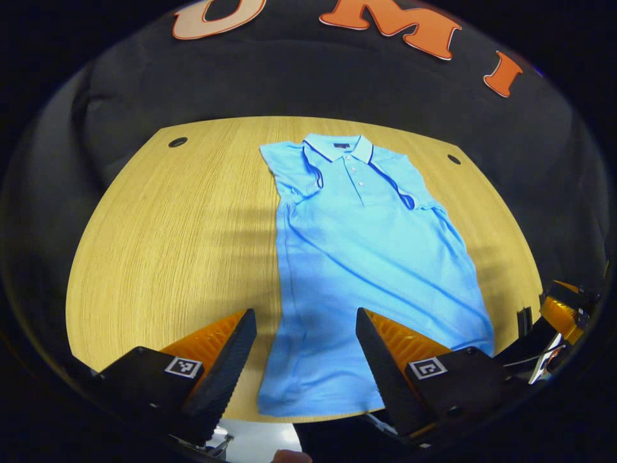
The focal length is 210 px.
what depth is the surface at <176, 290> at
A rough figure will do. 0.23 metres
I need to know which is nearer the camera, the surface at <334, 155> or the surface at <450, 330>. the surface at <450, 330>
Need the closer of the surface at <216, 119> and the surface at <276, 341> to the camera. the surface at <276, 341>
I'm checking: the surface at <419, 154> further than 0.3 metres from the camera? yep
